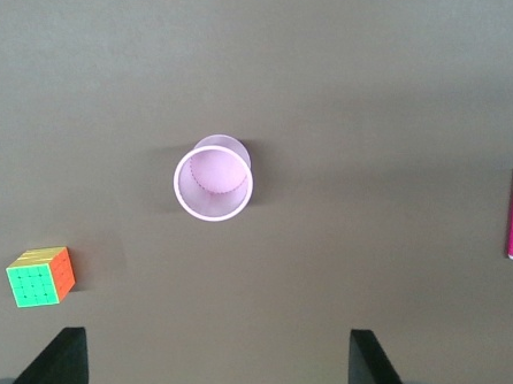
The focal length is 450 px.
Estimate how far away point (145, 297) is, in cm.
66.7
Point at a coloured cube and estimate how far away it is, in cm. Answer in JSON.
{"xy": [41, 276], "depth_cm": 59.0}
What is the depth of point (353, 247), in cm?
63.9
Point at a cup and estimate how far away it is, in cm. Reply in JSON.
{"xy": [213, 178], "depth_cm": 60.6}
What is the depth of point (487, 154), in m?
0.599
